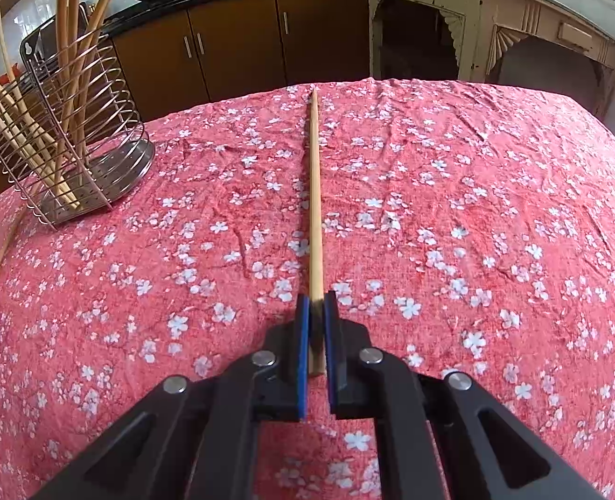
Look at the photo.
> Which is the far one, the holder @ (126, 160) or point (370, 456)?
holder @ (126, 160)
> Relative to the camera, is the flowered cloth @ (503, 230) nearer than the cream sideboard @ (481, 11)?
Yes.
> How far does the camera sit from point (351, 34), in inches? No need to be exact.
39
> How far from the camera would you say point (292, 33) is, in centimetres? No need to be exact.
96
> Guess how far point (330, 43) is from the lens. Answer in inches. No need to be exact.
40
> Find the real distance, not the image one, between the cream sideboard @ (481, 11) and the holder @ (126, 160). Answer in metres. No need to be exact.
0.66
